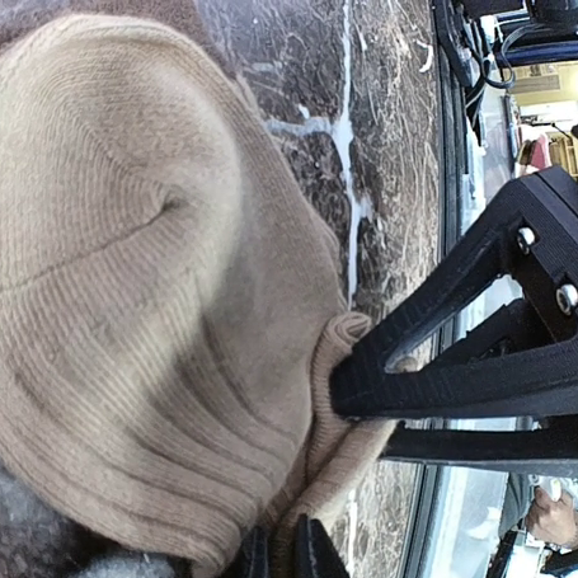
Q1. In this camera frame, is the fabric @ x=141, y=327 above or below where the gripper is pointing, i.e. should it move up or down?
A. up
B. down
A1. A

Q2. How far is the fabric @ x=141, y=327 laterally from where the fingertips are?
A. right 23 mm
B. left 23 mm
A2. B

